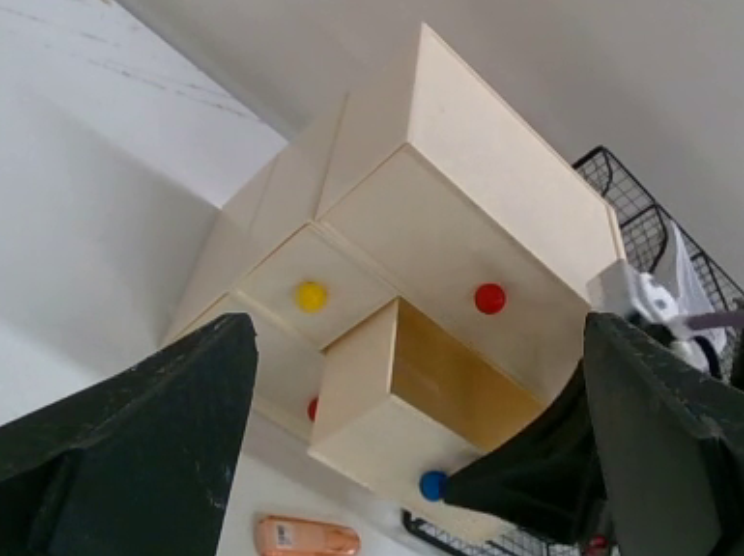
(1) In pixel coordinates, is x of the yellow knob located at [312, 294] minus x of the blue knob located at [431, 485] negative or positive?
Solution: Negative
(2) Which is nearer the left edge of the frame, the yellow knob located at [312, 294] or the blue knob located at [431, 485]?
Solution: The yellow knob
(3) Turn the image a quarter turn anticlockwise: which of the blue knob located at [431, 485] or the red knob located at [491, 298] is then nearer the left-hand edge?
Solution: The red knob
